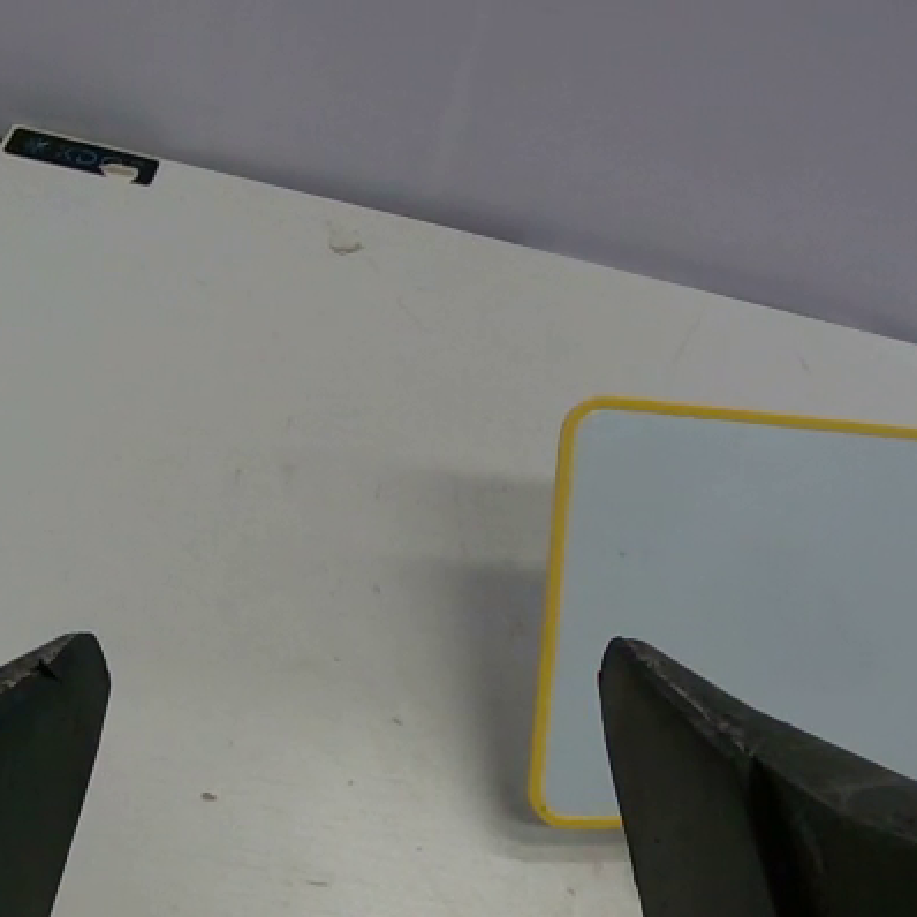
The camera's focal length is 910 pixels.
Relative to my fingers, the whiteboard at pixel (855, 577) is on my right.
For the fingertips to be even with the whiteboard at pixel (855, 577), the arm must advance 8.2 in.
